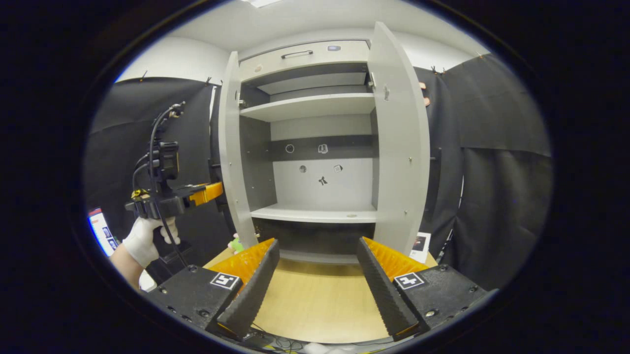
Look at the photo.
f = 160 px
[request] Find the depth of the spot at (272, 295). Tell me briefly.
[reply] Looks like 51.1 cm.
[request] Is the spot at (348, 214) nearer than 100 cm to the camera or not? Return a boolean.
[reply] true
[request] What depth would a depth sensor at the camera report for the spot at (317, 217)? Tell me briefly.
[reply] It's about 54.3 cm away.
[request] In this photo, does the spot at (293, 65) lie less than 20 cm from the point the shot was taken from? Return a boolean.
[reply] false
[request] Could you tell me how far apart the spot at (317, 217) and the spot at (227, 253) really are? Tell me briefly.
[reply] My estimate is 65.8 cm.
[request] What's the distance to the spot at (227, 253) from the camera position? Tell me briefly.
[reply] It's 73.0 cm away.
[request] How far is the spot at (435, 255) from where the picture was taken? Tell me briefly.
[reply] I'd estimate 97.2 cm.
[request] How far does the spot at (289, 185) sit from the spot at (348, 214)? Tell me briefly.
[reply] 36.2 cm
